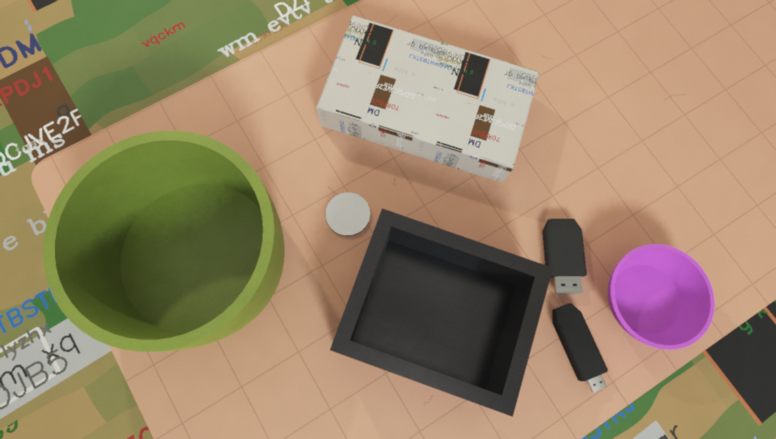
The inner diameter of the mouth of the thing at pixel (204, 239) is 9 cm.
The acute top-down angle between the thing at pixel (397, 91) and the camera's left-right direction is 18°.
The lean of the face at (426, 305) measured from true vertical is 90°.
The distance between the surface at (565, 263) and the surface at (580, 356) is 5 cm.
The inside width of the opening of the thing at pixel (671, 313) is 5 cm.
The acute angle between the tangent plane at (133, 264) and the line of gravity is 90°.
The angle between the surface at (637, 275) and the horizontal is 0°.
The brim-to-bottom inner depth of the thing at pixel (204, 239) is 5 cm.
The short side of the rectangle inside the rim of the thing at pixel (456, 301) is 5 cm.
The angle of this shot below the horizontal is 76°.
